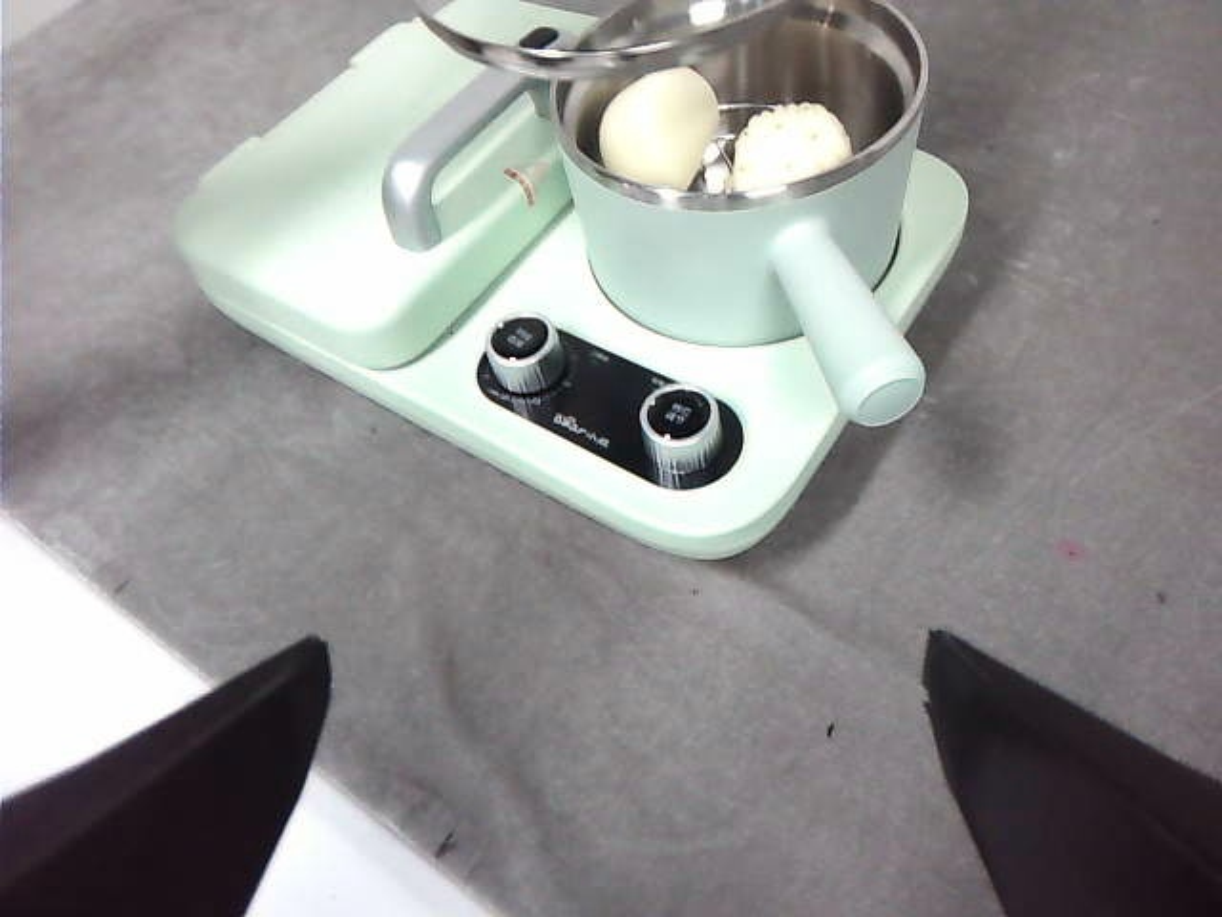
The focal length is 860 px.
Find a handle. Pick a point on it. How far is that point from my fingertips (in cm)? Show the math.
Where the fingertips would meet: pixel (633, 662), depth ≈ 12.3 cm
Handle: pixel (871, 367), depth ≈ 29.3 cm
Forward = object depth - fingertip depth = 29.3 - 12.3 = 17.0 cm
Right of the fingertips ≈ 8.2 cm
Down from the fingertips ≈ -6.0 cm
Total distance = sqrt(forward^2 + right^2 + down^2) = sqrt(17.0^2 + 8.2^2 + (-6.0)^2) = 19.8 cm
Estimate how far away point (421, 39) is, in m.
0.51
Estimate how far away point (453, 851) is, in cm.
34.1
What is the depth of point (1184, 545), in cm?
36.9
